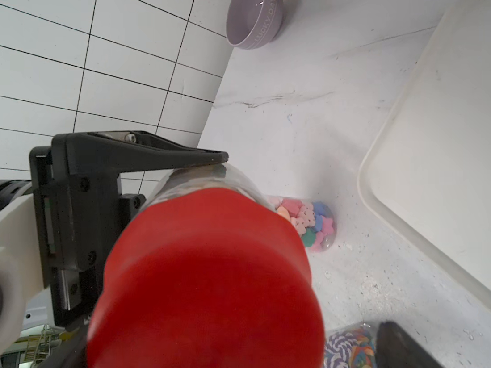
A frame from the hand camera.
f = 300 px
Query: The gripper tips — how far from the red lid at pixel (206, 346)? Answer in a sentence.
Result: The straight-line distance between the gripper tips and the red lid at pixel (206, 346) is 1.0 in.
